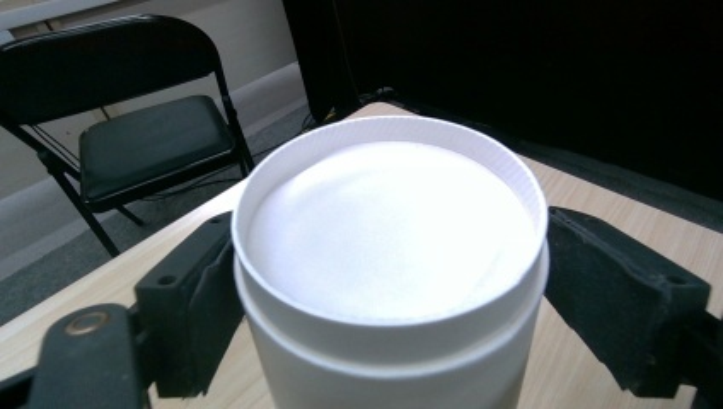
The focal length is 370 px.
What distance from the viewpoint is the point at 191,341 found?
6.9cm

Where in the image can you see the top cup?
(387, 256)

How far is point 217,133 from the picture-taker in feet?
3.318

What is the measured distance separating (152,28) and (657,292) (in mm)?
865

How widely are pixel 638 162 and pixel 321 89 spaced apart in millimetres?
1119

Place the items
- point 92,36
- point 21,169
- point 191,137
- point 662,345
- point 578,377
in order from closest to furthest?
point 662,345 < point 578,377 < point 92,36 < point 191,137 < point 21,169

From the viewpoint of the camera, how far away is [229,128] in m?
1.037

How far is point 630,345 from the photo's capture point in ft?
0.231

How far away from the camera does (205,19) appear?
136.9cm

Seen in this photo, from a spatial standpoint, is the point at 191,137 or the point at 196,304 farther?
the point at 191,137

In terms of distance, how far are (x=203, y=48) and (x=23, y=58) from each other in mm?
307

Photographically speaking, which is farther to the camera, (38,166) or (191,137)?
(38,166)

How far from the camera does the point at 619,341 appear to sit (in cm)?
7.3

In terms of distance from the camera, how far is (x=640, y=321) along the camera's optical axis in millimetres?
68

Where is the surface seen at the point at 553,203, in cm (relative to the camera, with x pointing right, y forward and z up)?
(21.3, 41.0, 0.1)

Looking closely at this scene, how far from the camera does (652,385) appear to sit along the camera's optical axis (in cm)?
6.9

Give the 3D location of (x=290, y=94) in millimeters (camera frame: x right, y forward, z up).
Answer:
(-353, 1834, 548)

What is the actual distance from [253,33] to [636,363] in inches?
67.37
